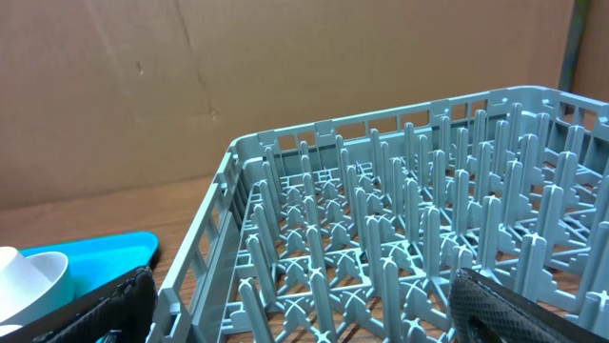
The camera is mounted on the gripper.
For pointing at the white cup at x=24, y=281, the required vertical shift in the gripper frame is down.
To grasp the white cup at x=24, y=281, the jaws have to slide left.
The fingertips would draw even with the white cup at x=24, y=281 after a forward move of 177 mm.
